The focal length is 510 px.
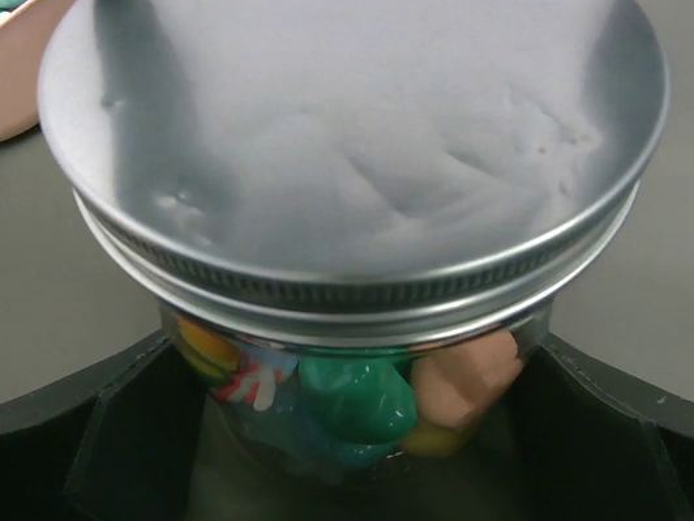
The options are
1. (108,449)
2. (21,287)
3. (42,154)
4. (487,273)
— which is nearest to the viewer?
(487,273)

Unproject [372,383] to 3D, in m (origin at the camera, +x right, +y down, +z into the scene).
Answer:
(0.004, 0.019, 0.079)

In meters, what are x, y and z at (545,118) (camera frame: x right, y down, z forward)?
(0.025, -0.018, 0.064)

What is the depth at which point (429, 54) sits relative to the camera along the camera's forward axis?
0.068 meters

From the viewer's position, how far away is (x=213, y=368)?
89 mm

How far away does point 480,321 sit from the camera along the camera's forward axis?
0.216 feet

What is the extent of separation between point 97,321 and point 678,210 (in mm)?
166

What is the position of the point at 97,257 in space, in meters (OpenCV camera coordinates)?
(-0.071, -0.001, 0.144)

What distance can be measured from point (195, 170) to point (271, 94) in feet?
0.047

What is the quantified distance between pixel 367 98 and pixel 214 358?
4.9 cm

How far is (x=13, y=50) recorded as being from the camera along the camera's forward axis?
176 millimetres

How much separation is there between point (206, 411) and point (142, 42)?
0.092 meters

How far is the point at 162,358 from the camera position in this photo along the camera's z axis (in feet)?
0.360

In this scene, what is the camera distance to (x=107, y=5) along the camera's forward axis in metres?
0.076

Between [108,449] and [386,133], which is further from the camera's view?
[108,449]

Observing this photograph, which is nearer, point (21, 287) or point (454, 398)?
point (454, 398)

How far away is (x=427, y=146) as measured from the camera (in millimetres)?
62

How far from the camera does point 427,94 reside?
6.5cm

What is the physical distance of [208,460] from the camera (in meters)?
0.123

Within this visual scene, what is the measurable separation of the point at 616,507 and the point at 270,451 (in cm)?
6.5

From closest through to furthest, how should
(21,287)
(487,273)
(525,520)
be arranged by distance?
(487,273) → (525,520) → (21,287)

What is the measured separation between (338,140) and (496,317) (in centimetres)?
3.0

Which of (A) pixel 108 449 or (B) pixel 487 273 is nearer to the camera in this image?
(B) pixel 487 273
